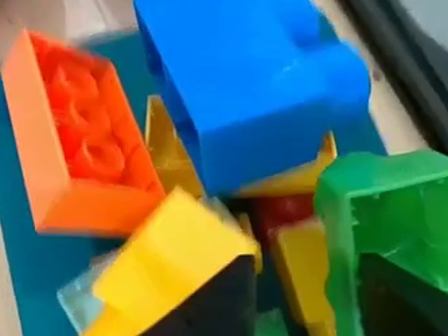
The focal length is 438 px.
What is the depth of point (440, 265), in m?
0.108
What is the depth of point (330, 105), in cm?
12.4
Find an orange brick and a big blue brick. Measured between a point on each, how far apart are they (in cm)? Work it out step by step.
Orange brick: at (79, 134), depth ≈ 12.5 cm
Big blue brick: at (241, 73), depth ≈ 11.9 cm
Offset in the image plane ≈ 4.9 cm
Depth offset = 12.5 - 11.9 = 0.6 cm
Straight-line distance = √(offset in the image plane² + depth offset²) = √(4.9² + 0.6²) = 4.9 cm
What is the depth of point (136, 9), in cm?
13.4
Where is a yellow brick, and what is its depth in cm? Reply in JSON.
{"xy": [160, 268], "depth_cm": 11.8}
